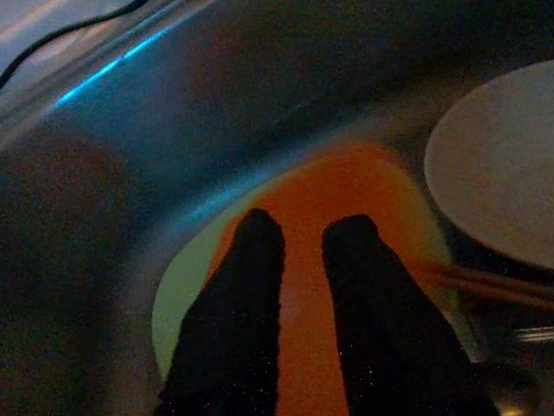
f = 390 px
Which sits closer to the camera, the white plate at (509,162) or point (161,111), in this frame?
The white plate at (509,162)
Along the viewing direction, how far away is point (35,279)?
Around 278 millimetres
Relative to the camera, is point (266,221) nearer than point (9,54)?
Yes
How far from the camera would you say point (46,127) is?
Around 277 millimetres
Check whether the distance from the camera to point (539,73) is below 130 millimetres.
No
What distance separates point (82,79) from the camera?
Around 278 millimetres
